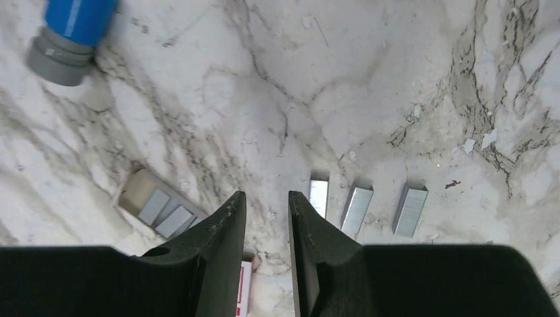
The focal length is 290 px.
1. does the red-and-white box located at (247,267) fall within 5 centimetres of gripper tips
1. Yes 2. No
2
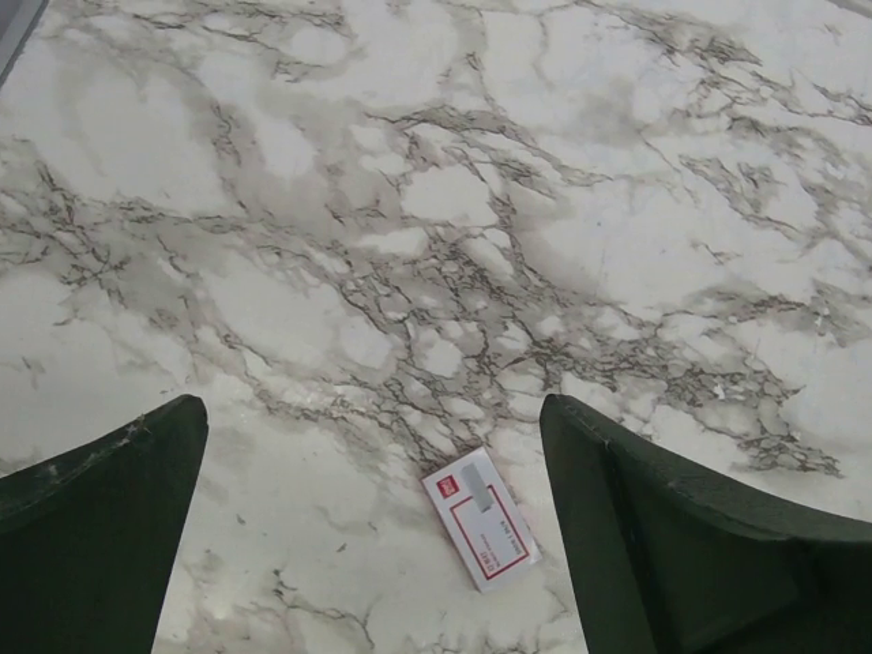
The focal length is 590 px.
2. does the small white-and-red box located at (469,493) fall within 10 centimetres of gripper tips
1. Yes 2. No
2
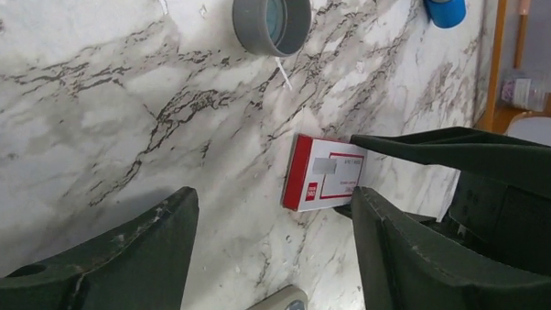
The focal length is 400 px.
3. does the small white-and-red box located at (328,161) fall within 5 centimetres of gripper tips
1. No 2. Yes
1
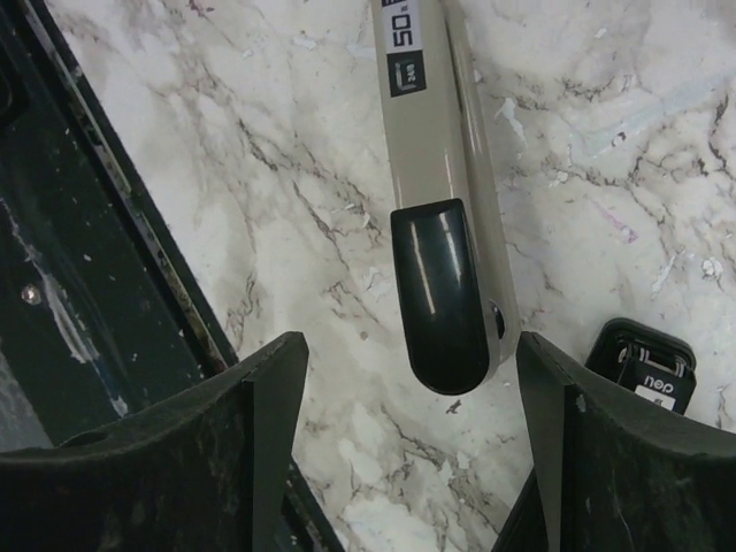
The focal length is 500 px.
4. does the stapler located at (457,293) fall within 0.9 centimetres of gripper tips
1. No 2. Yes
1
